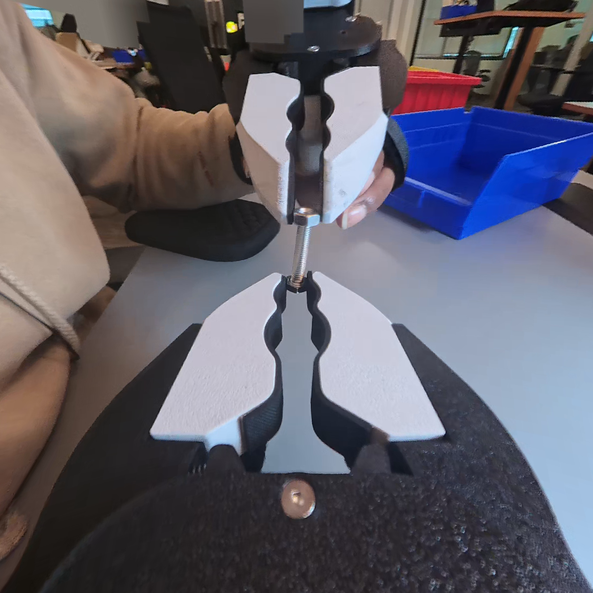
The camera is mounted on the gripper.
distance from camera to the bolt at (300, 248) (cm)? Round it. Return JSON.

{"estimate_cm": 12}

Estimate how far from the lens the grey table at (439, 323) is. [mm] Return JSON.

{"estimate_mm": 251}

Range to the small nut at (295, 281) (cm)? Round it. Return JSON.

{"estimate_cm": 13}

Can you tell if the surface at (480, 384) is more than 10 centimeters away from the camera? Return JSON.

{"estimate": true}

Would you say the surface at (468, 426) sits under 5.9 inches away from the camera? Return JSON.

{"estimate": true}

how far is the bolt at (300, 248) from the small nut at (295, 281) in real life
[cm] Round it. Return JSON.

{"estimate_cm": 2}

